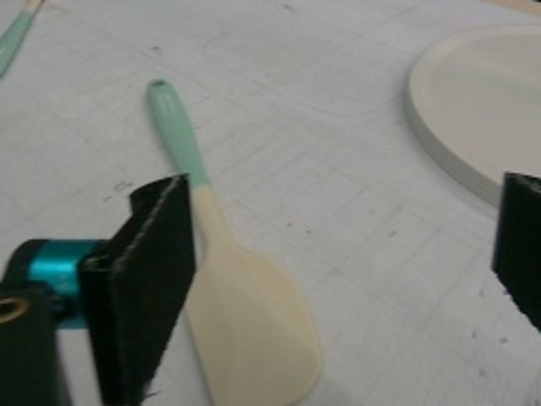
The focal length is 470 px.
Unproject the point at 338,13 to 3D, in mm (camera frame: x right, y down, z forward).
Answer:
(55, -153, 367)

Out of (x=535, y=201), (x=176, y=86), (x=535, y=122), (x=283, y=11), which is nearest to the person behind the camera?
(x=535, y=201)

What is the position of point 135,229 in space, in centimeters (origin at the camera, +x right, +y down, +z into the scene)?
(-2.2, 0.4, 7.9)

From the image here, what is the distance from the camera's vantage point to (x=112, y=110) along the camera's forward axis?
0.897ft

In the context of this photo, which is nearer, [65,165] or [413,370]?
[413,370]

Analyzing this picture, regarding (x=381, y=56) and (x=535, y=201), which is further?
(x=381, y=56)

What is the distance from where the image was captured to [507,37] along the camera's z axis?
0.304m

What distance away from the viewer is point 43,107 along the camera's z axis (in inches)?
10.88

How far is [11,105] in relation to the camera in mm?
280

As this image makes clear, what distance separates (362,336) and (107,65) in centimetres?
24.6

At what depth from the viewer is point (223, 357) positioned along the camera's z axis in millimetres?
161

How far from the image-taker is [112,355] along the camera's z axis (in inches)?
2.70

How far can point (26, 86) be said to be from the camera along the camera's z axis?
0.965ft

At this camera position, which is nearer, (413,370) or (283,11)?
(413,370)

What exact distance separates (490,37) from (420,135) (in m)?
0.124

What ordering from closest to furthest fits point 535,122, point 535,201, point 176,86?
1. point 535,201
2. point 535,122
3. point 176,86

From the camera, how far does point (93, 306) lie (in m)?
0.067

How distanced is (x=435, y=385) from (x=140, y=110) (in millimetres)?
211

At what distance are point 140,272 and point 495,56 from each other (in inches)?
11.31

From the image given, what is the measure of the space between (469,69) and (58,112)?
0.804 feet

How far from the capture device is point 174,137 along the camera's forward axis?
0.808 ft

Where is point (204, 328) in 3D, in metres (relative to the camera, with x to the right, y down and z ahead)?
(-0.023, 0.045, 0.169)

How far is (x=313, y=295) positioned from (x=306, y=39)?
220mm
